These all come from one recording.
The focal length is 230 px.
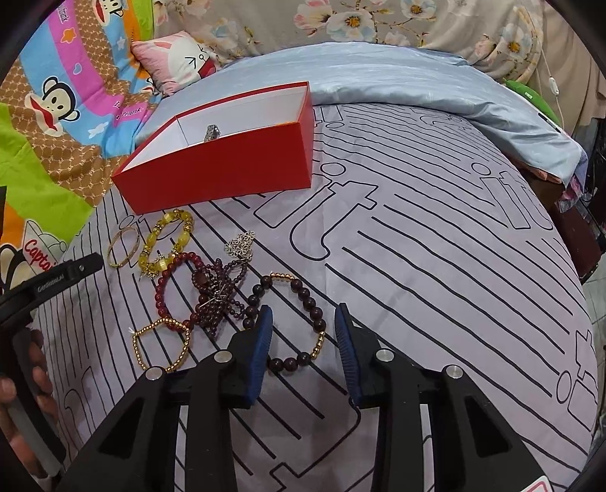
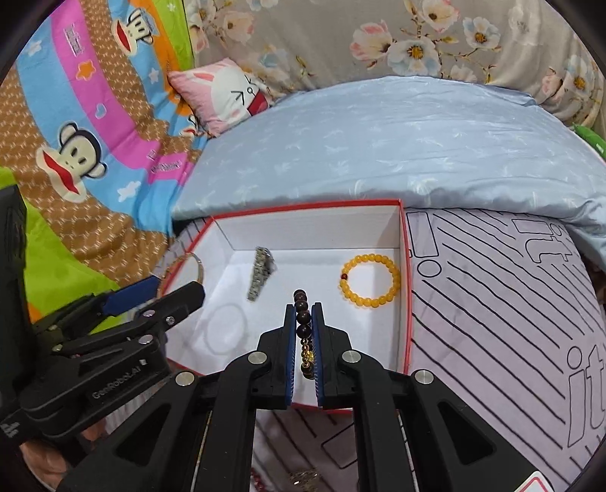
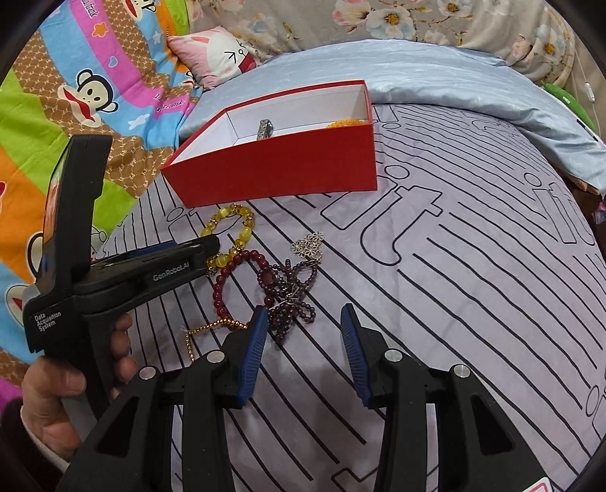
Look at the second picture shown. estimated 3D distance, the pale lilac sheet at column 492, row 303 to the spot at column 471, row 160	23.5 cm
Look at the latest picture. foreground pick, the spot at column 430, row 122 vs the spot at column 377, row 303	the spot at column 377, row 303
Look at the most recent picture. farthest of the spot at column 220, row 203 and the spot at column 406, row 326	the spot at column 220, row 203
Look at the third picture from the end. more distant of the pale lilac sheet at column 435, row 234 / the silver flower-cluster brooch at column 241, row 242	the silver flower-cluster brooch
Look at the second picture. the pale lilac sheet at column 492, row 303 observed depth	16.6 cm
